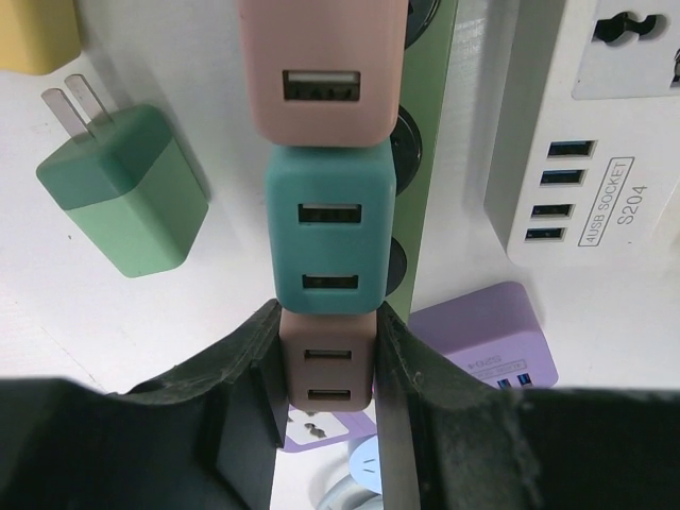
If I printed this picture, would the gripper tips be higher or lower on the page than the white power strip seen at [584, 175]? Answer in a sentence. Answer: The gripper tips are lower in the picture.
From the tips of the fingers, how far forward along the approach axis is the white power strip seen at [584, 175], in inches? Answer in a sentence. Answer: Ignoring sideways offset, the white power strip seen at [584, 175] is ahead of the fingertips along the tool axis by 0.6 inches.
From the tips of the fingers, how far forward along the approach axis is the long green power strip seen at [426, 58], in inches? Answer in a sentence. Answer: Ignoring sideways offset, the long green power strip seen at [426, 58] is ahead of the fingertips along the tool axis by 0.9 inches.
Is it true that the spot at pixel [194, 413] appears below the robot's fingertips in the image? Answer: Yes.
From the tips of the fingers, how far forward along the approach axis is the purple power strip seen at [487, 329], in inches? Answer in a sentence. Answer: Ignoring sideways offset, the purple power strip seen at [487, 329] is ahead of the fingertips along the tool axis by 0.3 inches.
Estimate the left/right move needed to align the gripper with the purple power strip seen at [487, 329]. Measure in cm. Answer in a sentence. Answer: Compared with the fingertips, the purple power strip seen at [487, 329] sits off to the side by 6.5 centimetres right.
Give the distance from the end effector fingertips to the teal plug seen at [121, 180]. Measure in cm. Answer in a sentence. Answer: The separation between the fingertips and the teal plug seen at [121, 180] measures 7.7 centimetres.
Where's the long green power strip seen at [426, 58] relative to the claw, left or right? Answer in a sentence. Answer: Horizontally, the long green power strip seen at [426, 58] is offset from the gripper to the right.
